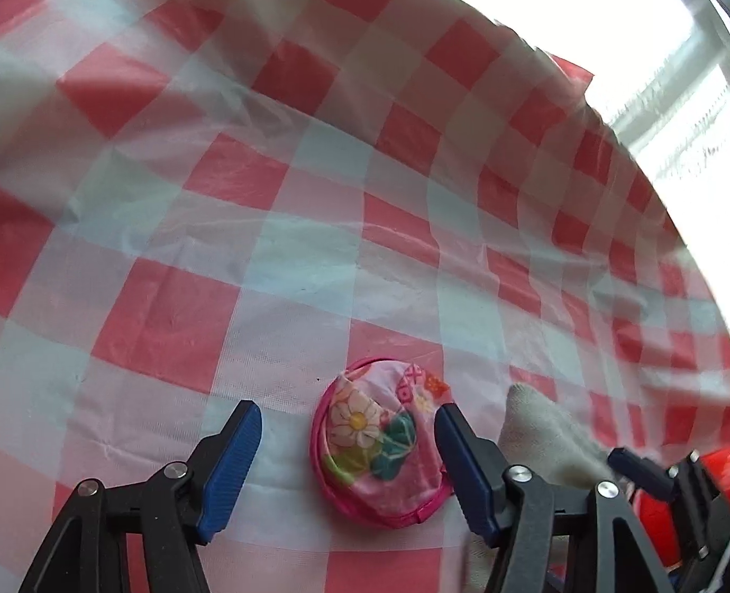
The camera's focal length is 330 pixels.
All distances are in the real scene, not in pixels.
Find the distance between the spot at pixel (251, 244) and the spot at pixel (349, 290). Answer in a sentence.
Measured in 3D, the distance from the spot at pixel (251, 244) to the spot at pixel (349, 290) is 5.7 cm.
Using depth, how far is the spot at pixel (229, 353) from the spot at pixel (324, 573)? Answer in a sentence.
In the real scene, the spot at pixel (229, 353) and the spot at pixel (324, 573) are separated by 10.0 cm, point to point.
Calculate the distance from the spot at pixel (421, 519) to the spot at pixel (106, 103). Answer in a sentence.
The actual distance between the spot at pixel (421, 519) and the spot at pixel (106, 103) is close to 25.0 cm.
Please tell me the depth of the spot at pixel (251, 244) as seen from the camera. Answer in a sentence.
From where the picture was taken, the spot at pixel (251, 244) is about 16.2 cm away.
